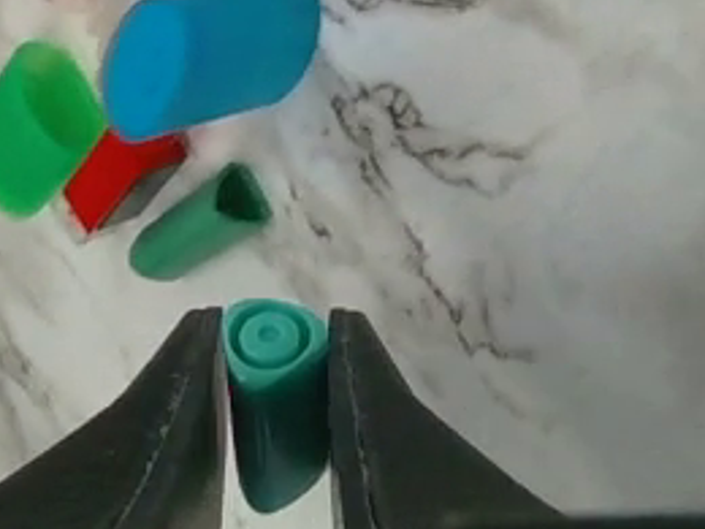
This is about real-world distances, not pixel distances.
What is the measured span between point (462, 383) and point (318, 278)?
0.032 m

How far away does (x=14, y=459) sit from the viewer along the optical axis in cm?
27.7

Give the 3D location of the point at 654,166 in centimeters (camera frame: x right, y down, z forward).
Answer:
(4.1, -1.3, 14.4)

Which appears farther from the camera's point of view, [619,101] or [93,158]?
[93,158]

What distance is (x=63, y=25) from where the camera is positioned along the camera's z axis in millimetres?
210

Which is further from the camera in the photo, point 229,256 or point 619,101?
point 229,256

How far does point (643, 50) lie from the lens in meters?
0.140

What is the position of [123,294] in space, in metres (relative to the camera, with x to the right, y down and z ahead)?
(-0.049, 0.006, 0.226)

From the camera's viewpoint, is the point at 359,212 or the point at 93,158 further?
the point at 93,158

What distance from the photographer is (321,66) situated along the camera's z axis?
17.4 cm

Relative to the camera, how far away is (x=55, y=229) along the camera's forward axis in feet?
0.769

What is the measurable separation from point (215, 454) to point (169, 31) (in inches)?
2.56

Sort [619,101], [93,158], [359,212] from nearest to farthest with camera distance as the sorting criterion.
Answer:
1. [619,101]
2. [359,212]
3. [93,158]

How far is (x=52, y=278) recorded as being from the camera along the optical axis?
0.241 metres

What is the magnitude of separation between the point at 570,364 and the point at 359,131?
5.0 cm

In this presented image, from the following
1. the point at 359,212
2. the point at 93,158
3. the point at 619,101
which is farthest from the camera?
the point at 93,158

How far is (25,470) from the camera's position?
9.2cm

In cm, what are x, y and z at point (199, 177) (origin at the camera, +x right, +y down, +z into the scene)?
(-2.9, -1.6, 20.0)

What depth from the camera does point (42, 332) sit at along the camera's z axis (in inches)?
9.86

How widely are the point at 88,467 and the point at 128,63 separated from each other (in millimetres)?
81

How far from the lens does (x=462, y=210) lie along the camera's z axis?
166 millimetres

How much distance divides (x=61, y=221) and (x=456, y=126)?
0.107m

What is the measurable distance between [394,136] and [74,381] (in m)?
0.117
